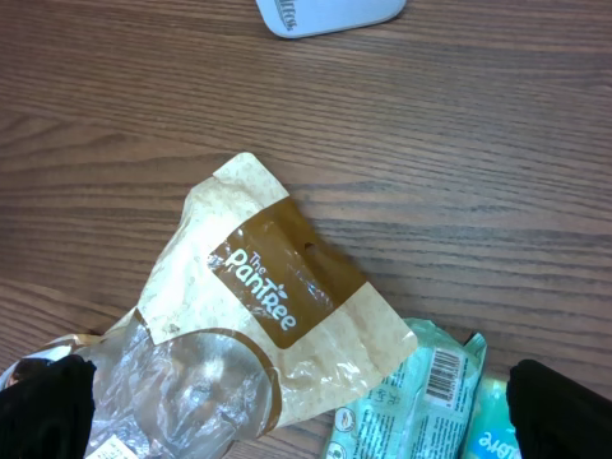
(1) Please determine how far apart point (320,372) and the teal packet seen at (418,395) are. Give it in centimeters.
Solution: 5.4 cm
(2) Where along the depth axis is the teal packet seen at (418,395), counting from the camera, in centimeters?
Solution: 22.0 cm
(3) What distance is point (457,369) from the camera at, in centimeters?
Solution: 21.9 cm
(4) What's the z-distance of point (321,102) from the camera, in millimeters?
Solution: 267 mm
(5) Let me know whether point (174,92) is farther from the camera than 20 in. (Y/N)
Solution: N
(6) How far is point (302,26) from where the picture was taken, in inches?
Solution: 10.2 in
